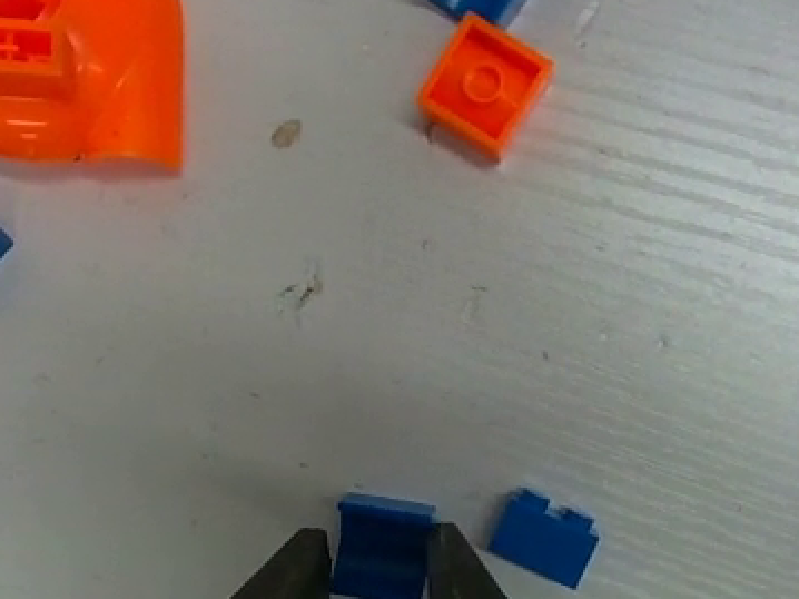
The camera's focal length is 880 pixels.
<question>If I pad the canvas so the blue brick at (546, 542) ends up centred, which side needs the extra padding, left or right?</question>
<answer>right</answer>
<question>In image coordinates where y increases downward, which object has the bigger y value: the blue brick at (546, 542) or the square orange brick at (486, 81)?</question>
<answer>the blue brick</answer>
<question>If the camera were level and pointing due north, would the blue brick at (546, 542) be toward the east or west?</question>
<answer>east</answer>
